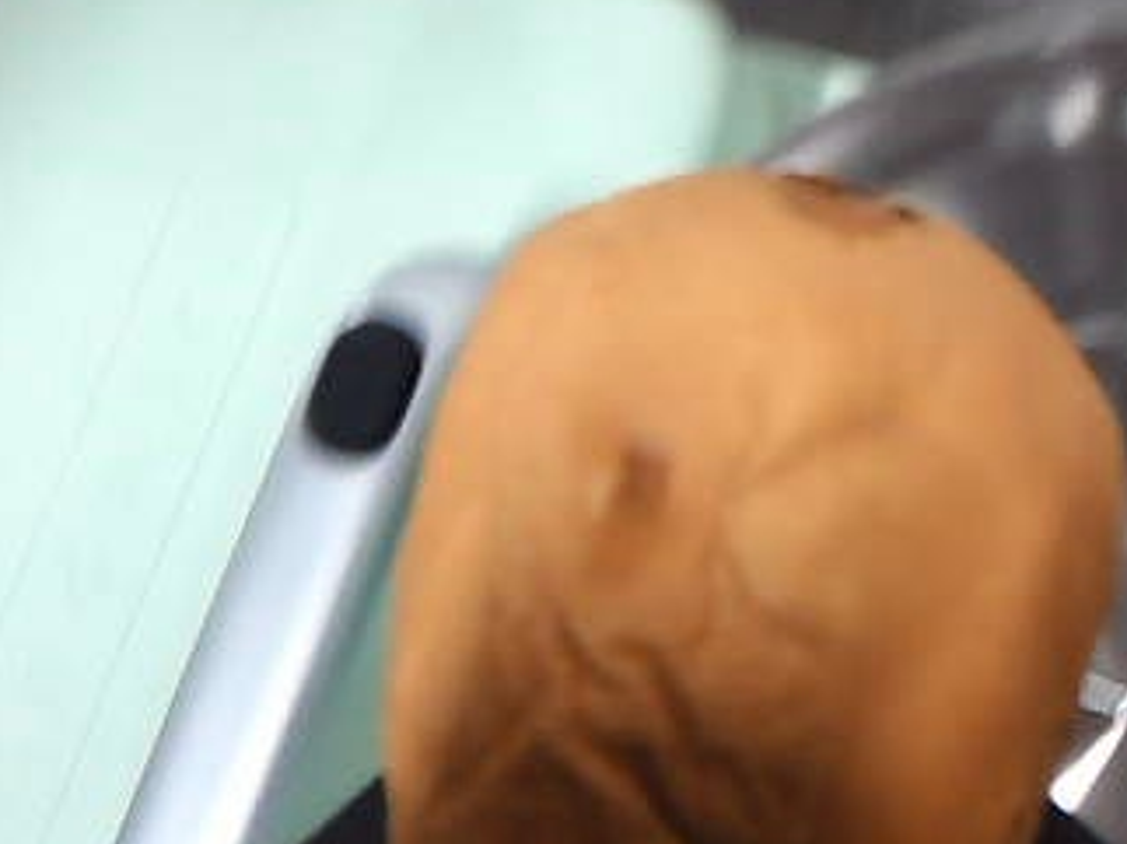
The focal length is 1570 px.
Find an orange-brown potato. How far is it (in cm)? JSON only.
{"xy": [761, 551], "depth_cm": 8.9}
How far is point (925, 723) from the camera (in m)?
0.089
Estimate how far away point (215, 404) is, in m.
0.276
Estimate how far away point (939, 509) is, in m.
0.090
